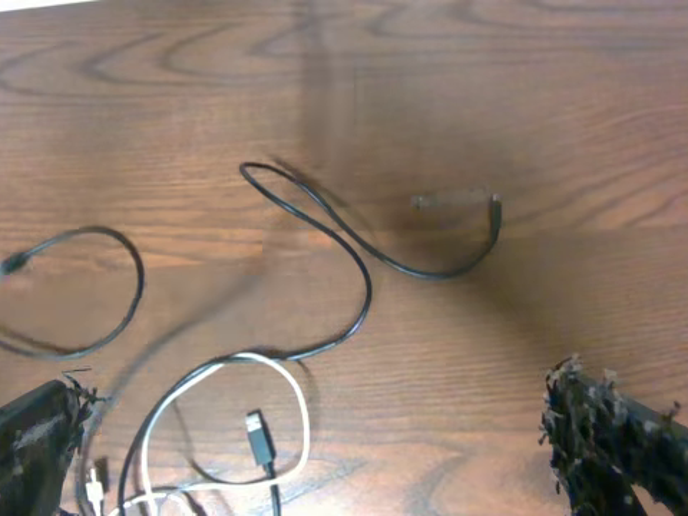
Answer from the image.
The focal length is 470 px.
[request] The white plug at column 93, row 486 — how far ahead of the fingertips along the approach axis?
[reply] The white plug at column 93, row 486 is 0.195 m ahead.
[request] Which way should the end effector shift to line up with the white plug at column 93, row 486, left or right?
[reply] Confirmed: left.
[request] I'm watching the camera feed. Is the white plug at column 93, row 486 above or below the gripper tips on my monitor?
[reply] The white plug at column 93, row 486 appears below the gripper tips in the image.
